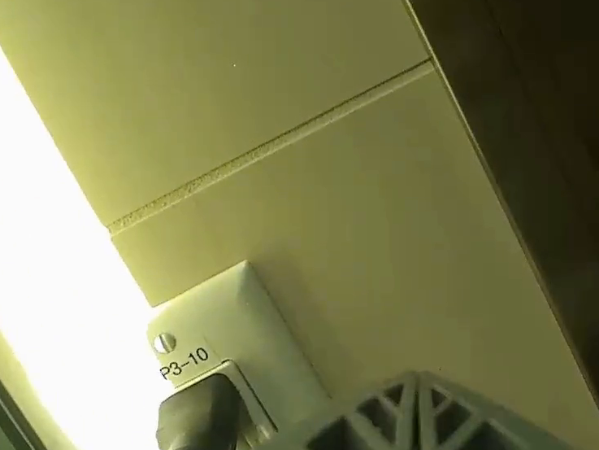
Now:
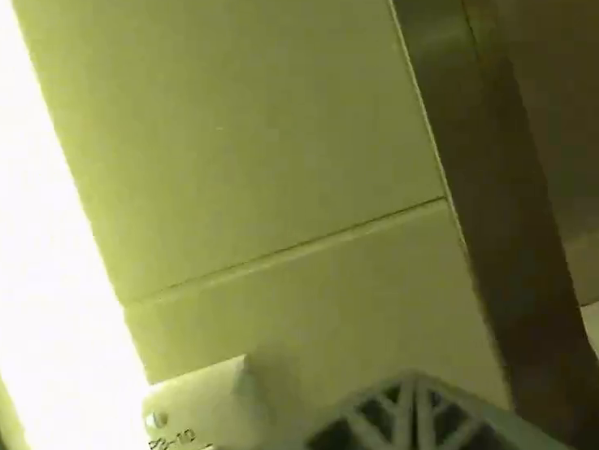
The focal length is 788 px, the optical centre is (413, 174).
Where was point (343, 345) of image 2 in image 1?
[347, 234]
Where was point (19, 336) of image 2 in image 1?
[2, 275]
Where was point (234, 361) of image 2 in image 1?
[235, 269]
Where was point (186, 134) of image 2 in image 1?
[142, 34]
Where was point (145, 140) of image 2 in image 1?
[100, 47]
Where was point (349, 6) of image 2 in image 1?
out of view
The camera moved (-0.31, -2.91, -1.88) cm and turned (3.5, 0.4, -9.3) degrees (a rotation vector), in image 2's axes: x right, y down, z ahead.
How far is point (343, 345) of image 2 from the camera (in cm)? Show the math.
In image 1: (347, 234)
Lens distortion: small
Corrected for the turn = (347, 234) rotated by (-3.5, -0.4, 9.3) degrees = (328, 271)
Shift in y = 271 - 345 = -74 px
Pixels from centre = 271 - 174 = 97 px
Depth = (focal length * move down - pixels from centre * move ahead) / shift = (788 * (-2.91) - 97 * (-1.88)) / (-74) = (-2293.08 - (-182.36)) / (-74) = -2110.72 / (-74) = 28.5 cm
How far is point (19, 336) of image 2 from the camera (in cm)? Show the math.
In image 1: (2, 275)
Lens distortion: too large to triangulate
Estimated depth: about 25.4 cm
